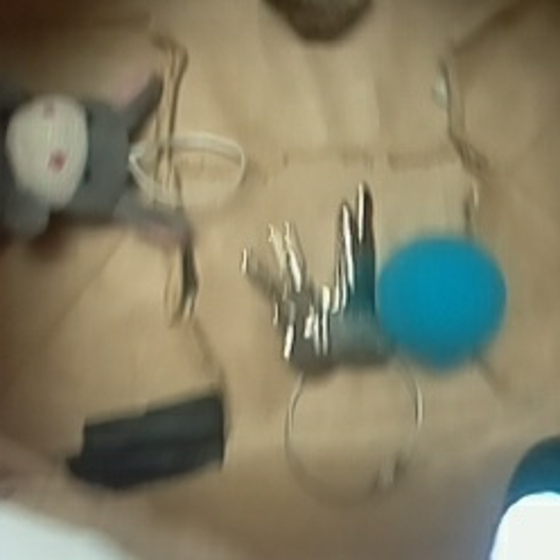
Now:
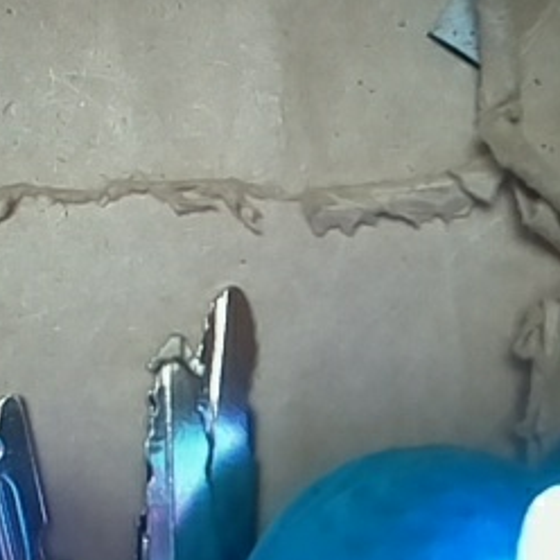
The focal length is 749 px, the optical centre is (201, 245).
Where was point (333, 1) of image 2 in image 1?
[396, 83]
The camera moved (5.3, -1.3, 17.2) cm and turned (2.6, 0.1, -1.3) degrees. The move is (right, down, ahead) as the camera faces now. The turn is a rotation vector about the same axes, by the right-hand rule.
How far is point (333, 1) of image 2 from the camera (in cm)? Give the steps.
Same point in image 1: (396, 83)
Lens distortion: small
Without the rotation = (396, 83) rotated by (-2.6, -0.1, 1.3) degrees = (396, 123)
Shift in y = 123 - 1 = 122 px
Pixels from centre = 123 - 245 = -122 px
Depth = (focal length * move down - pixels from centre * move ahead) / shift = (749 * (-1.3) - (-122) * 17.2) / 122 = (-973.7 - (-2098.4)) / 122 = 1124.7 / 122 = 9.2 cm
